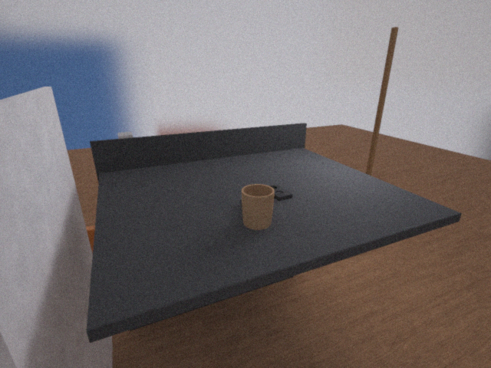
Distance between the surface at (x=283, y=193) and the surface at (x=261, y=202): 22.3 centimetres
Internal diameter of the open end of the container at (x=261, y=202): 7.5 centimetres
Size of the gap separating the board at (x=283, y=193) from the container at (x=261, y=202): 11.0 centimetres
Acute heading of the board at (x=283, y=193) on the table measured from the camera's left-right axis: 62°
